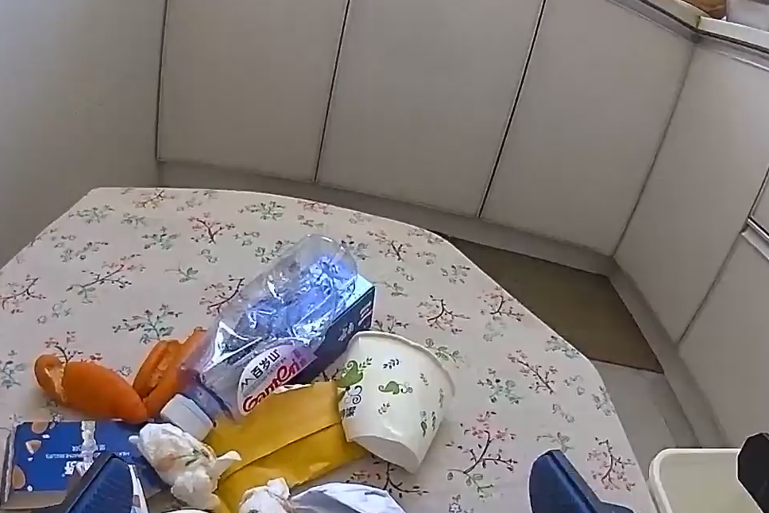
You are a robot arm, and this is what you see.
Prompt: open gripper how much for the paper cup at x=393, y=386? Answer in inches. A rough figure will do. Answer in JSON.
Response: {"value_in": 3}

